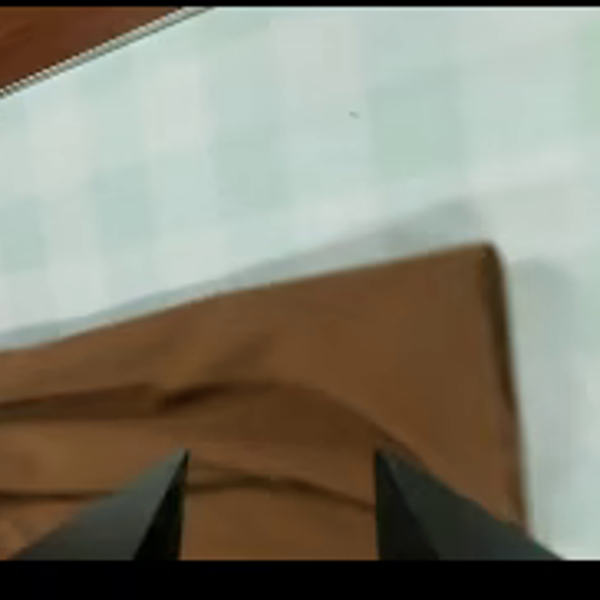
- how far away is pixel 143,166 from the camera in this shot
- 380 mm
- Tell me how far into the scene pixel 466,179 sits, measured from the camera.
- 300 mm
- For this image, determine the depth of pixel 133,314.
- 389 mm
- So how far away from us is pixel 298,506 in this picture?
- 344 mm
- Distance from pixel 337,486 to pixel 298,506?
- 25 mm
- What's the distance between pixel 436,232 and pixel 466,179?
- 23 mm
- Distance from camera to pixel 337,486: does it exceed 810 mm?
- no
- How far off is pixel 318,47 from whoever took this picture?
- 329 mm
